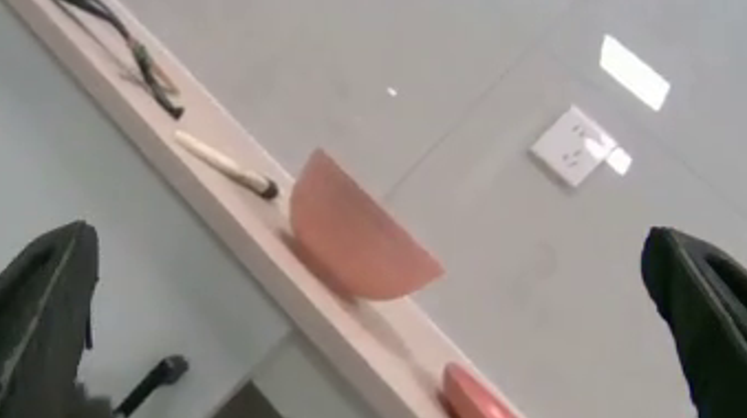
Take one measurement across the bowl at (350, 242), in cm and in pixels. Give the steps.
Actual size ~ 12.2 cm
Endpoints: (294, 188), (405, 295)
Size in the image = sqrt((405 - 294)**2 + (295 - 188)**2) = 154 px
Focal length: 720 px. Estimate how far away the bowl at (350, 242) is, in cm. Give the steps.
Distance from the camera = focal length * actual size / size in the image = 720 * 12.2 / 154 = 57.0 cm
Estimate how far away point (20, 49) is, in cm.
57.5
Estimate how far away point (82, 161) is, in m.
0.547
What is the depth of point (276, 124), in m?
1.129
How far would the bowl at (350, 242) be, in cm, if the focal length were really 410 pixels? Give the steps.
Distance from the camera = focal length * actual size / size in the image = 410 * 12.2 / 154 = 32.5 cm
